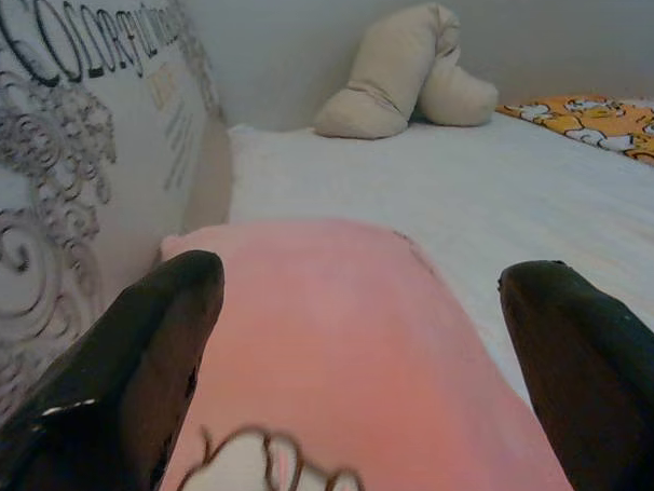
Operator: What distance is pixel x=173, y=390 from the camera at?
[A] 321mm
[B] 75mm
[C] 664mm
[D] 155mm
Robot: [B] 75mm
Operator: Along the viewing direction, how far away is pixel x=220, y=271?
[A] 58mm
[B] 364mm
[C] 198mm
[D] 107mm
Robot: [D] 107mm
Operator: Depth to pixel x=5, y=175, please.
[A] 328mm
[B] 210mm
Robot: [B] 210mm
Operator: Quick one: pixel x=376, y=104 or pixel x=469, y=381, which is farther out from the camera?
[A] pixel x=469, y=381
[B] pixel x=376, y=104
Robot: [B] pixel x=376, y=104
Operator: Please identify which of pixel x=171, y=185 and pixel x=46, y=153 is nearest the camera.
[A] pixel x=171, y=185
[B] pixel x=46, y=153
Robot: [B] pixel x=46, y=153
